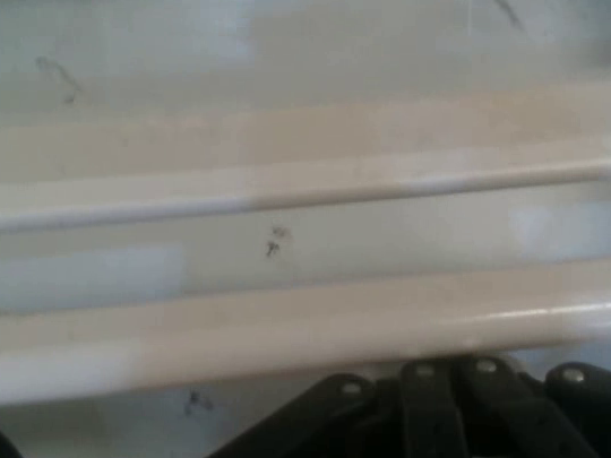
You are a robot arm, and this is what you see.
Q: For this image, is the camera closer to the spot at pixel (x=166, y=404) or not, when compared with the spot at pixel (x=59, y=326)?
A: no
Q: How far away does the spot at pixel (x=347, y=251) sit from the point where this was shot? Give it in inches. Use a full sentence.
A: Looking through the camera, the spot at pixel (x=347, y=251) is about 11.8 inches away.
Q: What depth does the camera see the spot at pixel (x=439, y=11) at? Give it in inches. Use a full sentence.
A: The range from the camera to the spot at pixel (x=439, y=11) is 13.1 inches.
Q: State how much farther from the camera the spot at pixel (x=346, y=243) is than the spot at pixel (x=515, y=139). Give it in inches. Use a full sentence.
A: In this image, the spot at pixel (x=346, y=243) is behind the spot at pixel (x=515, y=139) by roughly 5.8 inches.
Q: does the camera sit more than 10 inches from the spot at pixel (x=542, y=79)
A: yes
